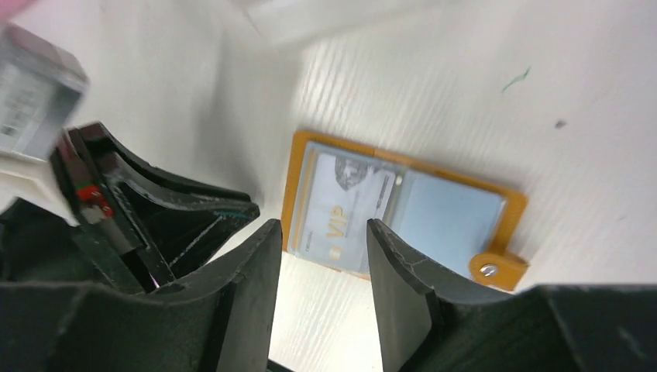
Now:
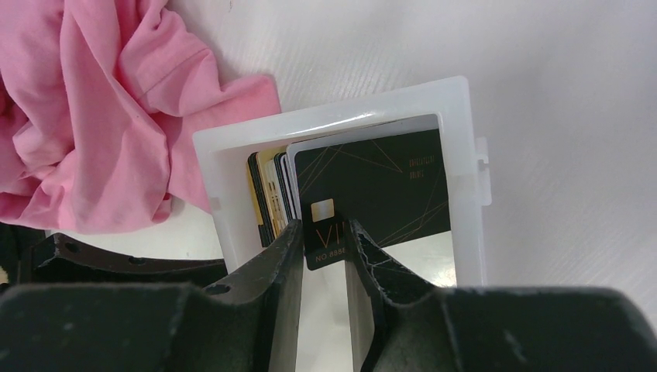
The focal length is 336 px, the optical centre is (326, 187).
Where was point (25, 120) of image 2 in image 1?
out of view
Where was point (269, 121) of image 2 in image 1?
out of view
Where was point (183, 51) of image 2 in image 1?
out of view
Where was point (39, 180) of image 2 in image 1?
out of view
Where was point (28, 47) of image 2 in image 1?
out of view
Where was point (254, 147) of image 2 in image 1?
out of view
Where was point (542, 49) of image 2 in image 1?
out of view
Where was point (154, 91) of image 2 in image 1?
out of view
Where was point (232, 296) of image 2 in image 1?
on the gripper
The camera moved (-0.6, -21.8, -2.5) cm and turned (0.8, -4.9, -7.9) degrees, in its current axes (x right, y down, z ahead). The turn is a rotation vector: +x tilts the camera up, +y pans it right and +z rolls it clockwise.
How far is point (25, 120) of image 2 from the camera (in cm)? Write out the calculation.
Same point in image 1: out of view, so can't triangulate
Depth by eye ≈ 27.3 cm
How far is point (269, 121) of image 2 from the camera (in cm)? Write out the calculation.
Same point in image 1: out of view, so can't triangulate
Depth by eye ≈ 14.8 cm
